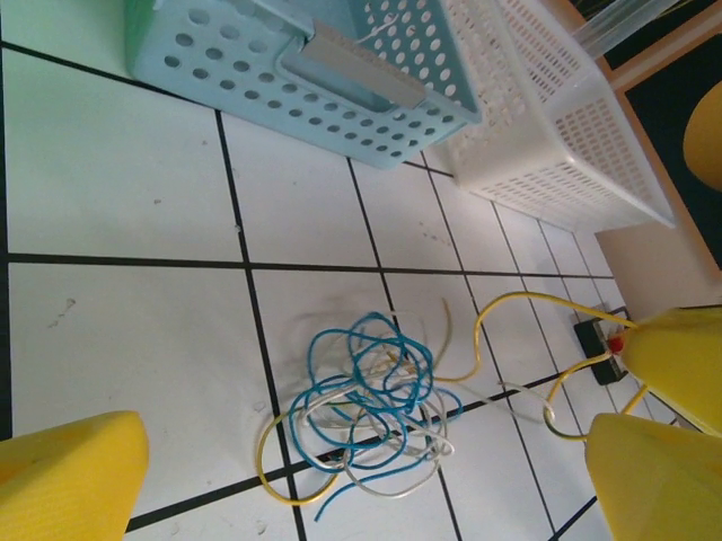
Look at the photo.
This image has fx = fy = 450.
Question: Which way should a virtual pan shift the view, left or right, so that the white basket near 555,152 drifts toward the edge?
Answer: left

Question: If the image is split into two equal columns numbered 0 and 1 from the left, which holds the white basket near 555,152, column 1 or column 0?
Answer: column 1

